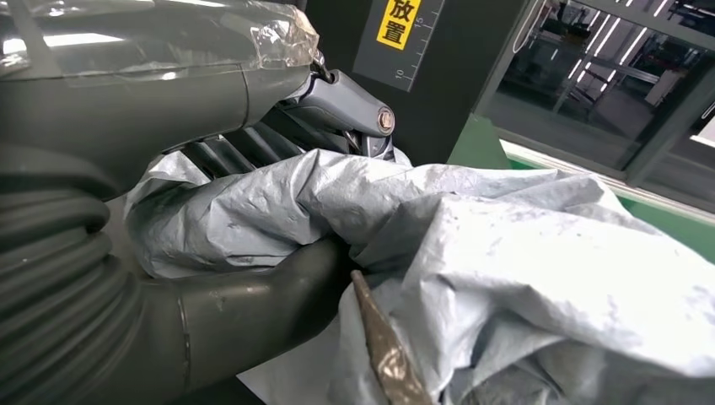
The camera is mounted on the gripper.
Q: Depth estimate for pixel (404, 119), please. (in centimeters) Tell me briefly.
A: Roughly 27.8 cm.
